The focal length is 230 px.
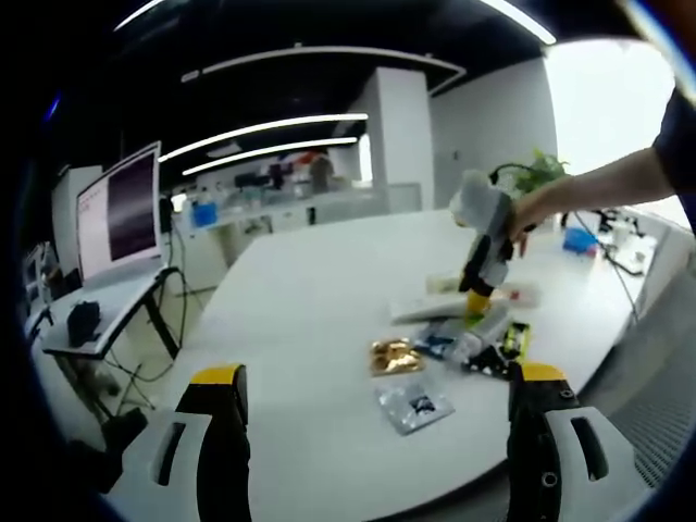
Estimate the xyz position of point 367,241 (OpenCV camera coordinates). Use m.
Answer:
(-0.013, -0.088, 0.771)

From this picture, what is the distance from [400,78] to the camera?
84.85 inches

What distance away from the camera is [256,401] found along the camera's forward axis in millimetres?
211

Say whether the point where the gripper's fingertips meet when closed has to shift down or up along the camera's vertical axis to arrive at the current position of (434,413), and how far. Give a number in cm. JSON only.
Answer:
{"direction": "down", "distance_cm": 9.3}

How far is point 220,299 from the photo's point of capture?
457 mm

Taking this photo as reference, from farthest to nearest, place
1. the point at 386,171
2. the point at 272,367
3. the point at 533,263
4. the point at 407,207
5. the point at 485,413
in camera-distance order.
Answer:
the point at 386,171 → the point at 407,207 → the point at 533,263 → the point at 272,367 → the point at 485,413

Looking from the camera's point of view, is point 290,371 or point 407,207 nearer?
point 290,371

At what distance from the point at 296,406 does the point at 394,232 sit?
0.747 meters

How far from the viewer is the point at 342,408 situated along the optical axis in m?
0.208

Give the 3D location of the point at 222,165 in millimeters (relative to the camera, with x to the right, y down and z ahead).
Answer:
(-3268, -2253, 3942)

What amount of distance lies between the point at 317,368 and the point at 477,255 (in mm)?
280

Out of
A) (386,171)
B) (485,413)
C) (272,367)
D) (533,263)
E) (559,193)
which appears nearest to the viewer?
(485,413)

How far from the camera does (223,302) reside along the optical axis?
44.1 centimetres

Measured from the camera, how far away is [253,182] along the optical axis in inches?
169.24

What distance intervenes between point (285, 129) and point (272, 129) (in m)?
0.284

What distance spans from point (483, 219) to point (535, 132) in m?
2.571

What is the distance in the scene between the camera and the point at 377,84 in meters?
2.153

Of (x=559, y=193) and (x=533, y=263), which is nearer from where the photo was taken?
(x=559, y=193)

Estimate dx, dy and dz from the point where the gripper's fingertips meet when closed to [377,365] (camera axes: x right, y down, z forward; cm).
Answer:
(1.1, 6.7, 13.8)

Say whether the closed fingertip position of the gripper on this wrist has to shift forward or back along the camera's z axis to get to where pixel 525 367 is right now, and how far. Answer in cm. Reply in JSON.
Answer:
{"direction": "back", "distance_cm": 3.8}

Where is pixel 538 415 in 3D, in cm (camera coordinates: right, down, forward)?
(6.0, 5.2, 5.3)

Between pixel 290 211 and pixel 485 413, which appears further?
pixel 290 211

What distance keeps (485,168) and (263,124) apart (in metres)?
3.938

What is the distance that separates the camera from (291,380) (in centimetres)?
24.7

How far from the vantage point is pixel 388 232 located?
34.79 inches

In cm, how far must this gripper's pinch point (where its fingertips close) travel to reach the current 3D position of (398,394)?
13.1

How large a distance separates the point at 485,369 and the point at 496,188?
0.220 m
